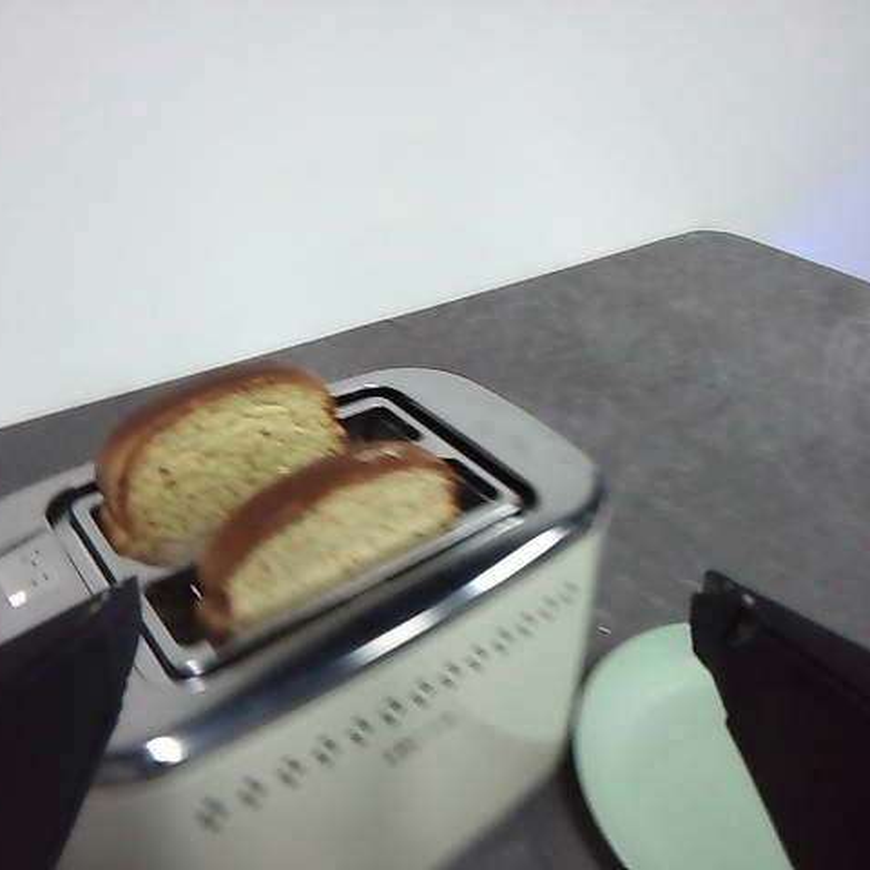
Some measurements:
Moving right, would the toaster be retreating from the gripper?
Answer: No.
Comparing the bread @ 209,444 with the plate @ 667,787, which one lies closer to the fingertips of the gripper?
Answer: bread
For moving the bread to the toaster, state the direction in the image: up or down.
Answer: down
